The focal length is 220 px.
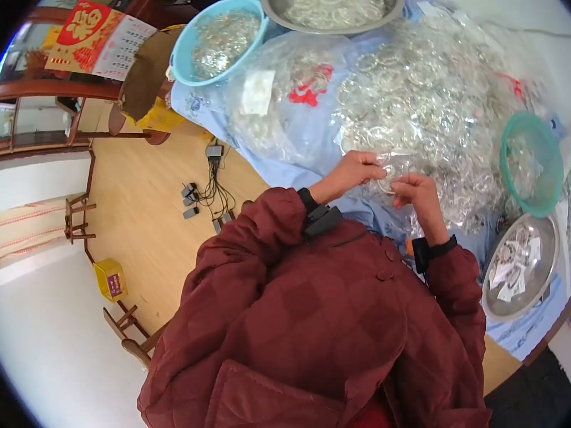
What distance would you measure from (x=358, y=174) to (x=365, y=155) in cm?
4.3

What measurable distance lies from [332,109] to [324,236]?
33.0cm

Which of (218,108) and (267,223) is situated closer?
(267,223)

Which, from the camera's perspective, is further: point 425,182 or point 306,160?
point 306,160

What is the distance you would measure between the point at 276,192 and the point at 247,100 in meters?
0.307

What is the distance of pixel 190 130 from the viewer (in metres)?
1.501

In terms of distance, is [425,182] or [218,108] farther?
[218,108]

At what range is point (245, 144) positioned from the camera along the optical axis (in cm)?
56.7

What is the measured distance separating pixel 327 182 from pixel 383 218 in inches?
8.85

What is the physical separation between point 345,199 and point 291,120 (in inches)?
9.60

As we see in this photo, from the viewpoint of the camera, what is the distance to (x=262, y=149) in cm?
50.2

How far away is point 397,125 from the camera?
1.355 ft

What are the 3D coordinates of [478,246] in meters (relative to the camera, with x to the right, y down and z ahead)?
(0.522, 0.092, 0.419)

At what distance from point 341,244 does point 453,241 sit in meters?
0.209

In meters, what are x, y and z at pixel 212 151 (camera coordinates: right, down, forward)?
(-0.523, -0.438, 1.449)

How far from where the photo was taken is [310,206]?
359mm

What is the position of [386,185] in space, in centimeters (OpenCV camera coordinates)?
(19.0, -5.4, 38.1)

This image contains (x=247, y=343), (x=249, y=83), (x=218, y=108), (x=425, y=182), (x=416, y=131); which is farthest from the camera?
(x=218, y=108)

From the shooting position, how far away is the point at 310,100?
1.626 feet

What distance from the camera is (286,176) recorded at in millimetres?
546

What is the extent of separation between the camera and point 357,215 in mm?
504

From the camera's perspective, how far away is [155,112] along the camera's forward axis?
0.830m

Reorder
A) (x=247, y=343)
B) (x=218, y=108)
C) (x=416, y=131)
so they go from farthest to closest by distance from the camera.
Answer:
(x=218, y=108), (x=416, y=131), (x=247, y=343)
